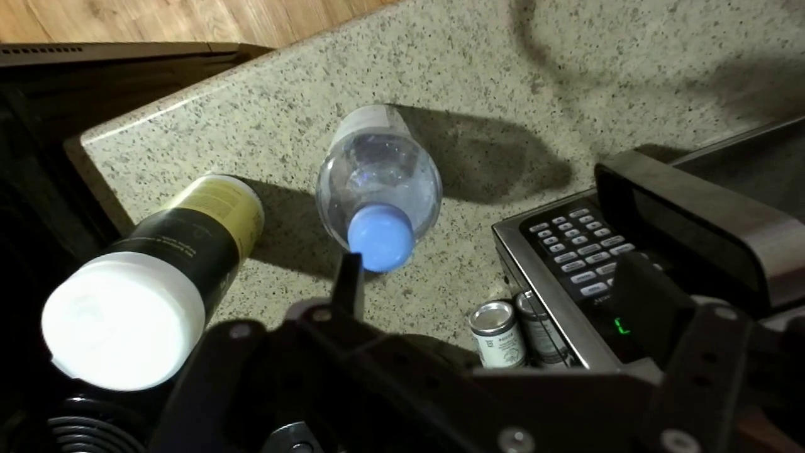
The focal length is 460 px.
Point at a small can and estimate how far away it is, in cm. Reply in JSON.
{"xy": [499, 346], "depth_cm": 48.8}
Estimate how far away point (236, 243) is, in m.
0.377
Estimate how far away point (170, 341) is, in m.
0.277
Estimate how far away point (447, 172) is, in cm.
47.1
